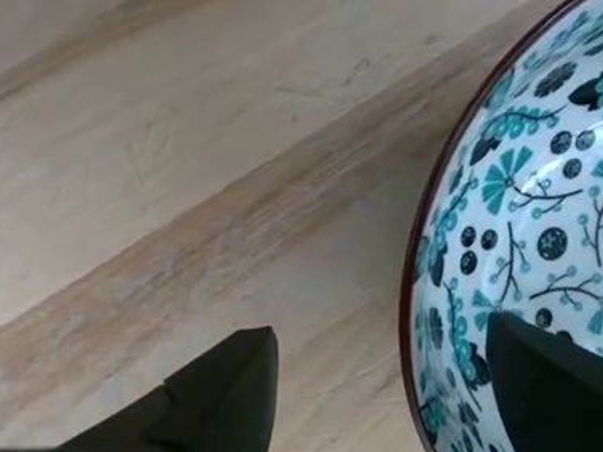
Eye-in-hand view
Q1. camera to pixel (170, 24) distance pls
A1. 4.9in

Q2. How much distance separates the camera from pixel (98, 273)?
A2. 5.1in

Q3. For this image, determine the depth of pixel (340, 225).
A3. 5.5in

Q4. how far is pixel (53, 32) from pixel (218, 383) in real life
A4. 3.6in

Q5. Judging from the image, how far is pixel (98, 273) from pixel (170, 24)?
A5. 2.5in

Q6. Which would the camera see as farther away: pixel (53, 32) or pixel (533, 396)?
A6. Pixel (53, 32)

Q7. Estimate how far from the lens pixel (218, 383) is.
A7. 2.9in

Q8. What is the distance between the camera and pixel (60, 39)?
A8. 4.8in

